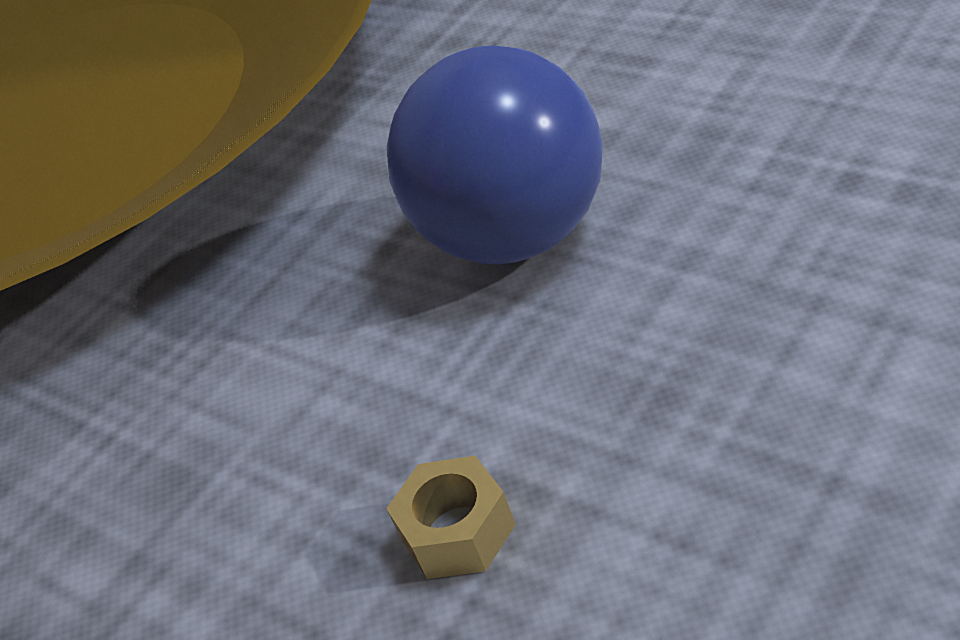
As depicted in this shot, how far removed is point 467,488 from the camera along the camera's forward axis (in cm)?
19.6

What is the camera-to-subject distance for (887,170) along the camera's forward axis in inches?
9.16

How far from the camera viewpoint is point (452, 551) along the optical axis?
0.612ft

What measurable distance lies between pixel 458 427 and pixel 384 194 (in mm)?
72

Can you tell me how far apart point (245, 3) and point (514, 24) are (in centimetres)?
7.8

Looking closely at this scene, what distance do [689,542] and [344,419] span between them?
0.222ft

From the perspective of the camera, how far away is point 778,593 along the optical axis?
0.574ft

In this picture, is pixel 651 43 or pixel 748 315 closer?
pixel 748 315

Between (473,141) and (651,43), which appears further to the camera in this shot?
(651,43)

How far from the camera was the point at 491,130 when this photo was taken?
21.3 cm

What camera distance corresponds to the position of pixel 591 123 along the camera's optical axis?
0.734ft

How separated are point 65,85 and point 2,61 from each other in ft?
0.11

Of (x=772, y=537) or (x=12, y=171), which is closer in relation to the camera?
(x=772, y=537)

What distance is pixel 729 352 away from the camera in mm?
210

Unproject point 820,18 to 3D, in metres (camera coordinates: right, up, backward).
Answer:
(0.074, 0.066, -0.274)

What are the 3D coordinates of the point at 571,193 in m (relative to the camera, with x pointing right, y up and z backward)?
(0.016, 0.022, -0.220)

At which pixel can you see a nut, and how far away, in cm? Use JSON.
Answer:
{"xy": [441, 497], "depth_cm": 19.8}

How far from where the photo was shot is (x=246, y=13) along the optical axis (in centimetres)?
33.2
